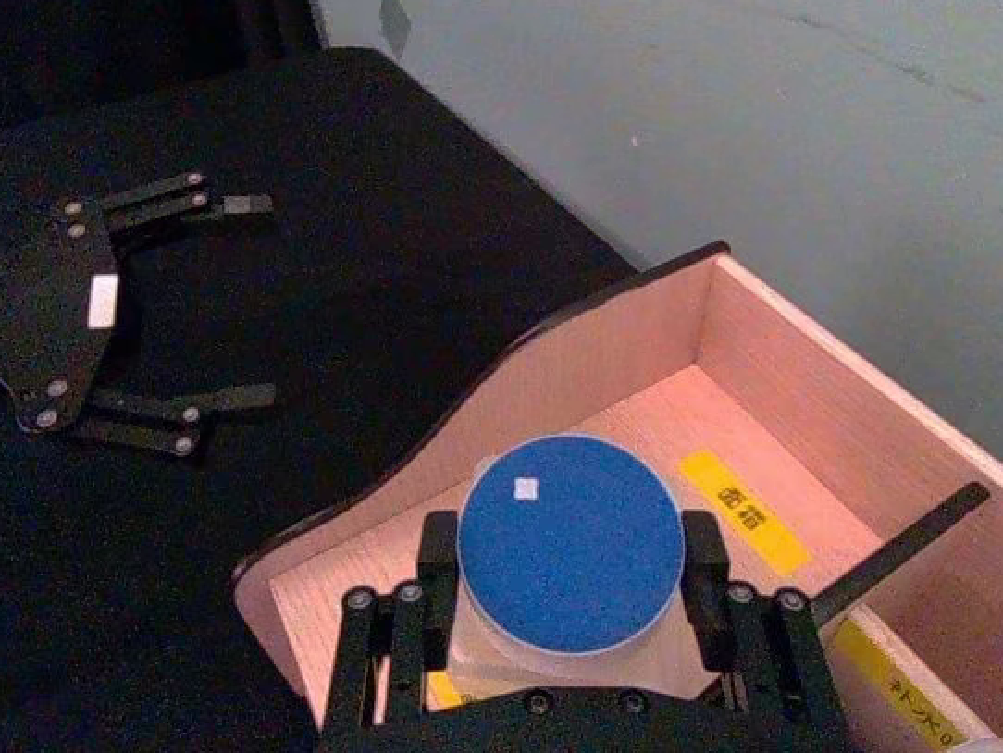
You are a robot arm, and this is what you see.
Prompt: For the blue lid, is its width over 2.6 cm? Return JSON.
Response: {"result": true}

